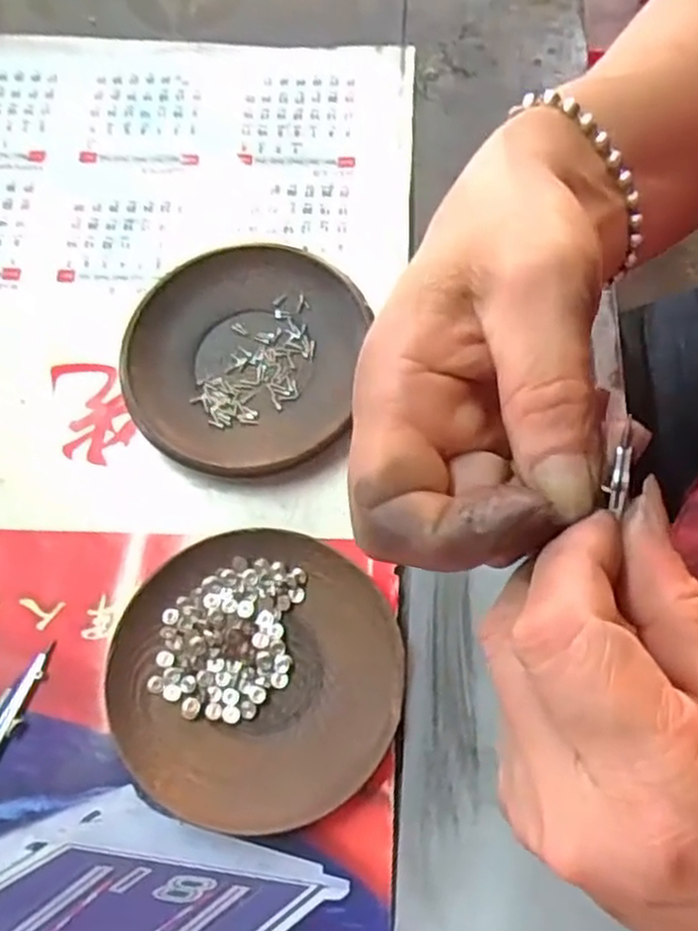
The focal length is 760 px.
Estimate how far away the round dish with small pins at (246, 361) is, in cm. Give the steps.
Edge pixels: (119, 356), (358, 356)
True size ≈ 11.1 cm
Apparent size = 358 − 119 = 239 px
Depth = focal length × true size ÷ apparent size = 760 × 11.1 ÷ 239 = 35.3 cm
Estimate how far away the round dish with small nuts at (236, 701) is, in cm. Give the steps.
Edge pixels: (255, 528), (255, 836)
True size ≈ 12.6 cm
Apparent size = 836 − 528 = 308 px
Depth = focal length × true size ÷ apparent size = 760 × 12.6 ÷ 308 = 31.1 cm
